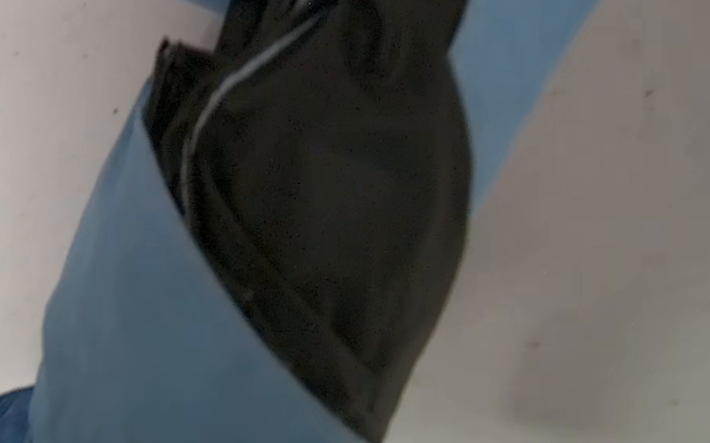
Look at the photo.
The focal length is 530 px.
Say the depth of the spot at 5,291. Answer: 12.5 centimeters
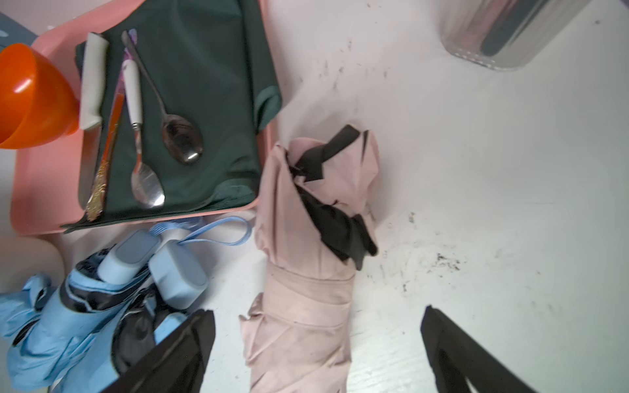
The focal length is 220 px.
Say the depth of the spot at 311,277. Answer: 13.8 centimeters
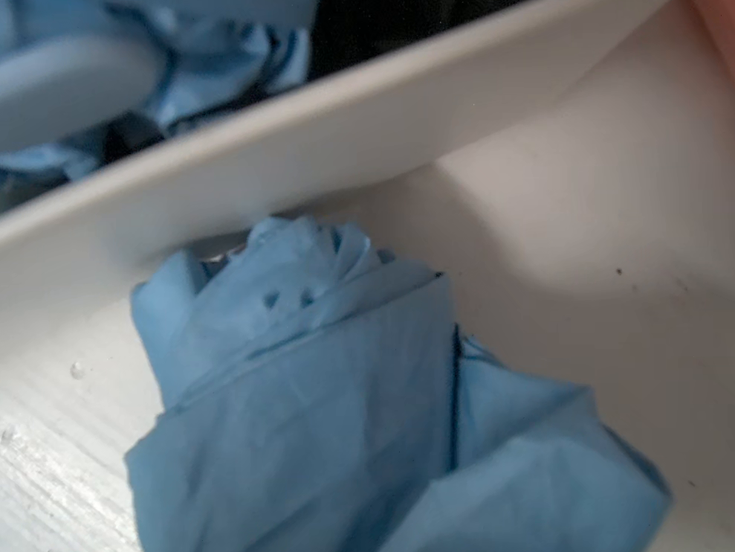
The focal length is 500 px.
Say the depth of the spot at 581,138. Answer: 13.4 centimeters
